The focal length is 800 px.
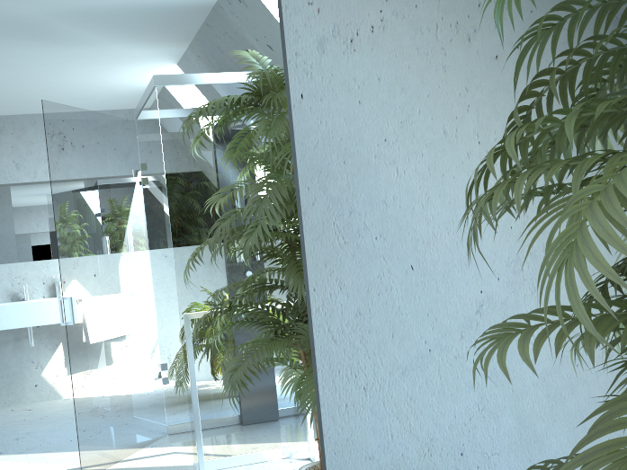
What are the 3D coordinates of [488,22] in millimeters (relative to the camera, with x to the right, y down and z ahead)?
(468, -573, 2211)

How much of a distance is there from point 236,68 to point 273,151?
22cm

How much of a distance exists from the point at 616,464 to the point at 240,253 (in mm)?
1240

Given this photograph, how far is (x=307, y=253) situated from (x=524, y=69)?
803 millimetres

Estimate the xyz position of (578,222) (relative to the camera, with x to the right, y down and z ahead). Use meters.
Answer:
(0.29, -0.01, 0.89)

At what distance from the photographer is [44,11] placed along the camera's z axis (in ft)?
6.10

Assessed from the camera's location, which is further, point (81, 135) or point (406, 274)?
point (406, 274)

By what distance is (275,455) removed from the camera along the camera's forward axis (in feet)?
6.55

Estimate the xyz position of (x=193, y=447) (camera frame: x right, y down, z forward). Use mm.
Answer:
(-294, 525, 1929)

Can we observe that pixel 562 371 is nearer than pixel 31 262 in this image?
No

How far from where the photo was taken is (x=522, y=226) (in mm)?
2223

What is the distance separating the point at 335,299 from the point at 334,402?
0.86 feet

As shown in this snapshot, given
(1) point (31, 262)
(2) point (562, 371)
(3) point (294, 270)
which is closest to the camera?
(1) point (31, 262)

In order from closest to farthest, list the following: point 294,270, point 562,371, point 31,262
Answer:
point 31,262 → point 294,270 → point 562,371

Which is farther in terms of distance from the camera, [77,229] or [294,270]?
[294,270]

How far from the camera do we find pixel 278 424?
78.8 inches

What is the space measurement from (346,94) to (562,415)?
1.07m

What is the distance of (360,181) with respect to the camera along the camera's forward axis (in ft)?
6.82

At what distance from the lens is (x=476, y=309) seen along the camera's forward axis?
85.4 inches

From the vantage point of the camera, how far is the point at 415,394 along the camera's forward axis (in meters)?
2.11

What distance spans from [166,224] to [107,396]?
44 centimetres

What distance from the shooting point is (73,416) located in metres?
1.84

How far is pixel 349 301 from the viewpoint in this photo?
6.74 ft
